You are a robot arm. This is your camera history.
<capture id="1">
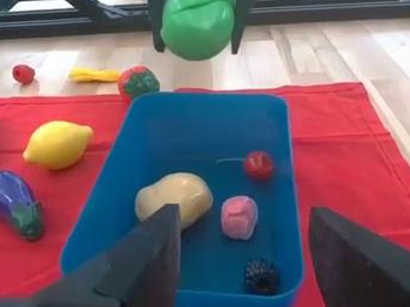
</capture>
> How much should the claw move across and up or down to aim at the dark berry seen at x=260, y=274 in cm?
Right 2.2 centimeters; down 9.2 centimeters
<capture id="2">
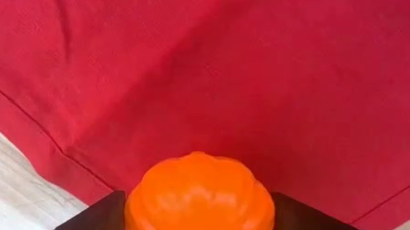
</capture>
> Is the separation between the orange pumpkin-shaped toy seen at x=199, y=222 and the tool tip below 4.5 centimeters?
Yes
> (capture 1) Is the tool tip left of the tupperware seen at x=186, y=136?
No
